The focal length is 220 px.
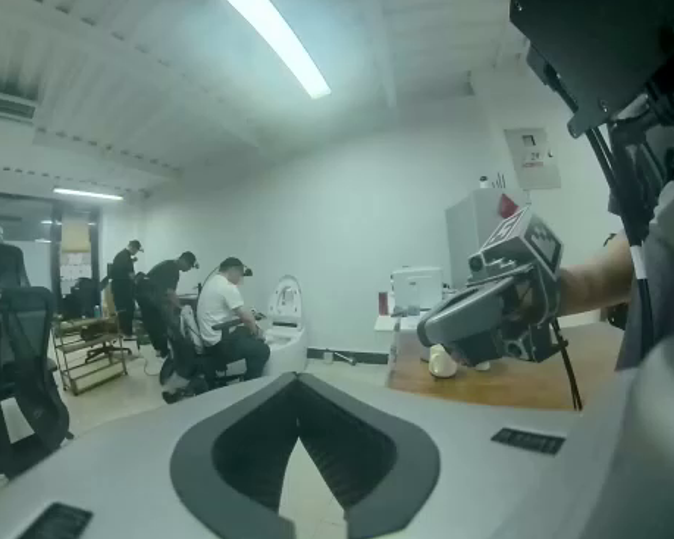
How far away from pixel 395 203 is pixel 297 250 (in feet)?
3.921

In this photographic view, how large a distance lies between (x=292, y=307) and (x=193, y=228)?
2.210m

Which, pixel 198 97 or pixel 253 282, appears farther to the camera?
pixel 253 282

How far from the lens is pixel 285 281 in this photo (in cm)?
232.1

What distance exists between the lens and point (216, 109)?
1.759m

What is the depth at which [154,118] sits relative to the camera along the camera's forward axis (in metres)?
1.678

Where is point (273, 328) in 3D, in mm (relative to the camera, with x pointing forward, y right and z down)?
(2188, -639, 616)

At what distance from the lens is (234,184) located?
2745 millimetres

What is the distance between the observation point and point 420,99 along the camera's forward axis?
6.806ft

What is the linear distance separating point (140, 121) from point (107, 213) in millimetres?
2545

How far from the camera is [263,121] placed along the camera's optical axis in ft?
7.607

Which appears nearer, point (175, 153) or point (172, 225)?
point (175, 153)

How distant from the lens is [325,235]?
2425 mm

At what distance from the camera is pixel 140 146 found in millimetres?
2046

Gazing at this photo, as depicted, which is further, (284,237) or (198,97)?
(284,237)

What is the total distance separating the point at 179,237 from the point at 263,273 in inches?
71.86

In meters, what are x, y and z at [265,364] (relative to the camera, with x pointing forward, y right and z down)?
(1.714, -0.580, 0.812)
